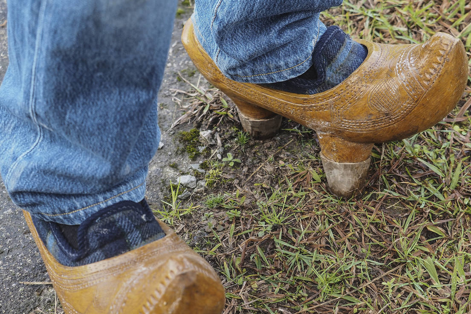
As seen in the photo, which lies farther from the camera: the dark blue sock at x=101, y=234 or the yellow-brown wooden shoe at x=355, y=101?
yellow-brown wooden shoe
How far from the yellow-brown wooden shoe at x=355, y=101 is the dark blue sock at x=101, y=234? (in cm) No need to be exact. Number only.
29
